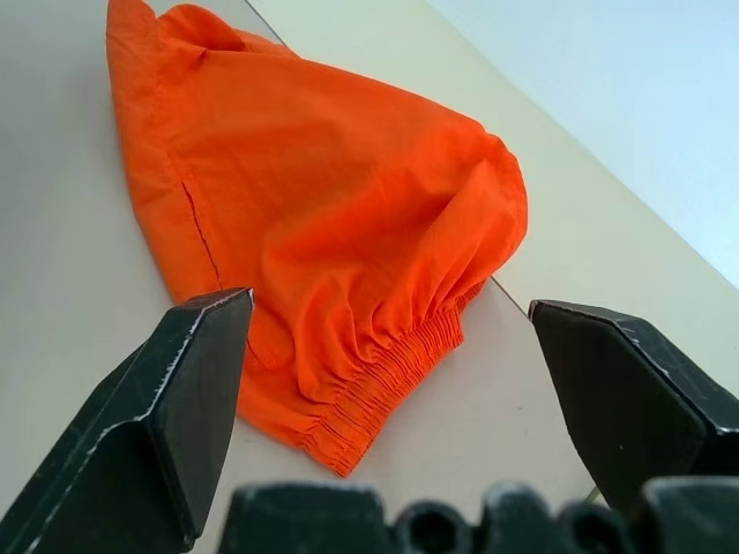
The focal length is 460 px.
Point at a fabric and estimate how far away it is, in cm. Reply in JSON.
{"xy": [308, 184], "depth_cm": 26.1}
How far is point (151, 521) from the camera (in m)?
0.061
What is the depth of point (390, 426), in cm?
23.8
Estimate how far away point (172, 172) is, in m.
0.284
